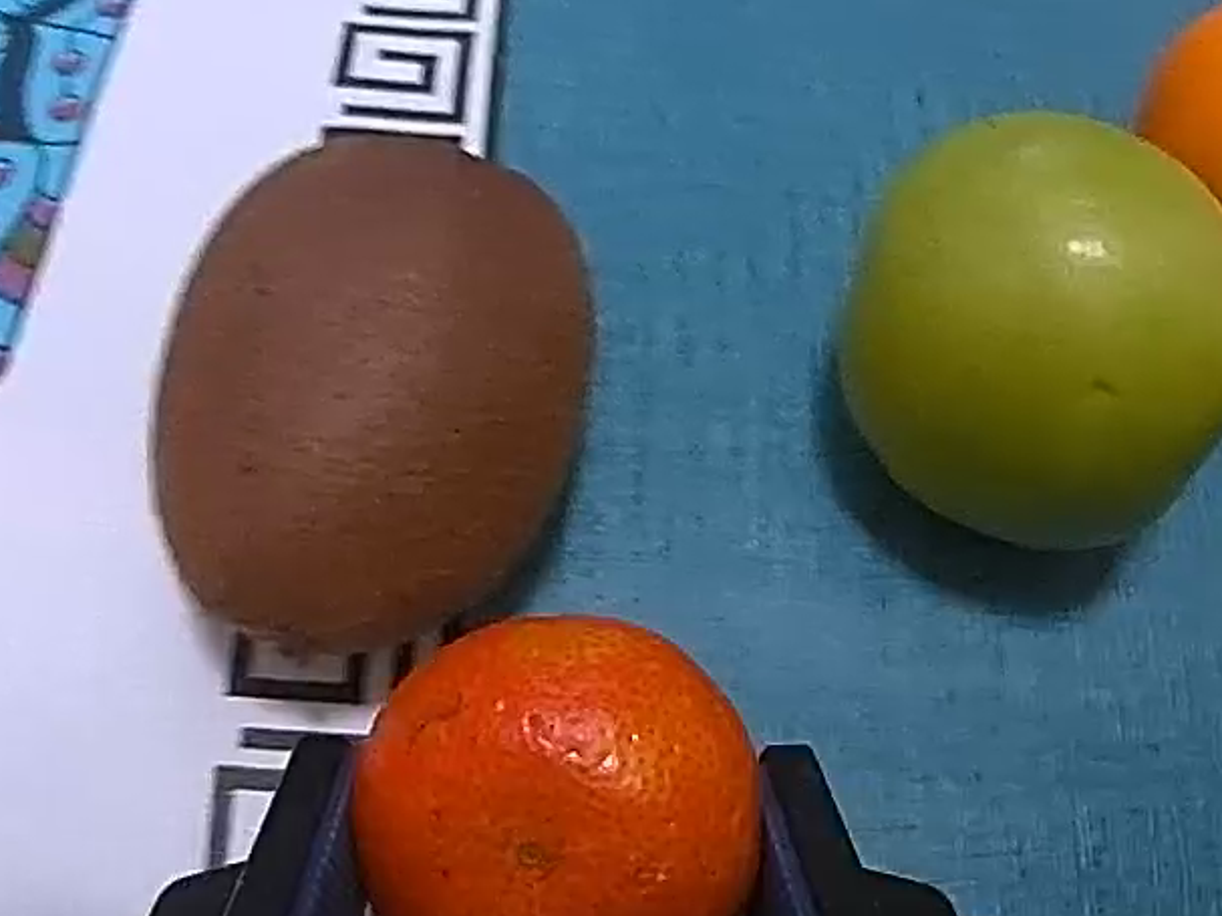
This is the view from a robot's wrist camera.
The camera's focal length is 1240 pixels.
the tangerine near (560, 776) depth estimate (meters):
0.098
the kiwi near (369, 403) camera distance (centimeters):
12.3
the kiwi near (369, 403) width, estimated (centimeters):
4.5
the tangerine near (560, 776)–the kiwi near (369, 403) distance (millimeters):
44
